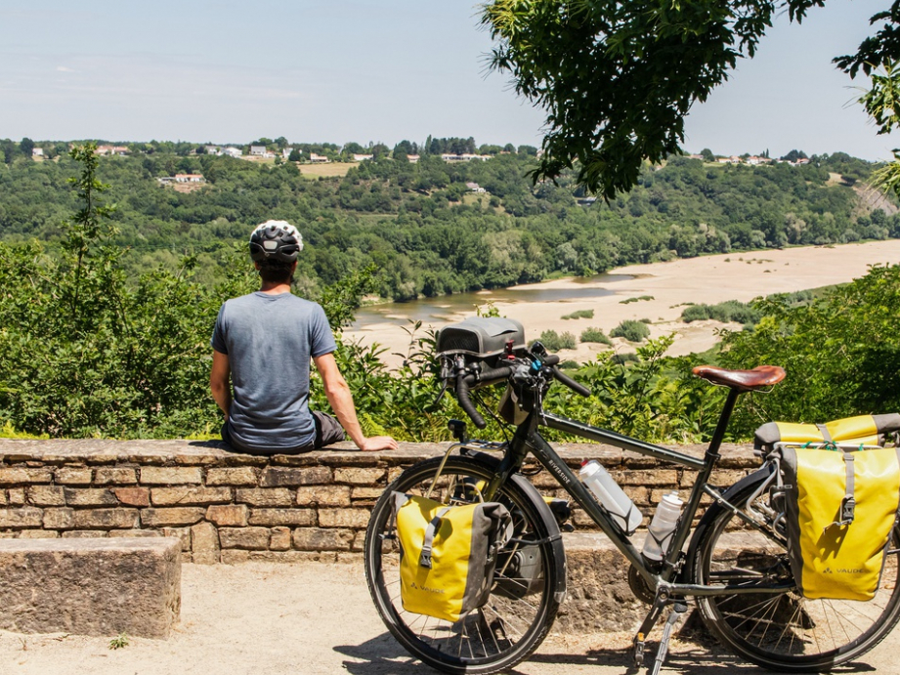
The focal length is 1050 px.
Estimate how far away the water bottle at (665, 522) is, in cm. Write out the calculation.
Opposite edges: (676, 491), (649, 559)
Real span ≈ 25.8 cm
Span in the image = √((676 - 649)² + (559 - 491)²) = 73 px
Distance from the camera = focal length · real span / span in the image = 1050 · 25.8 / 73 = 371.1 cm
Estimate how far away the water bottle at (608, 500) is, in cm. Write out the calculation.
Opposite edges: (582, 463), (637, 527)
Real span ≈ 29.6 cm
Span in the image = √((637 - 582)² + (527 - 463)²) = 84 px
Distance from the camera = focal length · real span / span in the image = 1050 · 29.6 / 84 = 370.0 cm
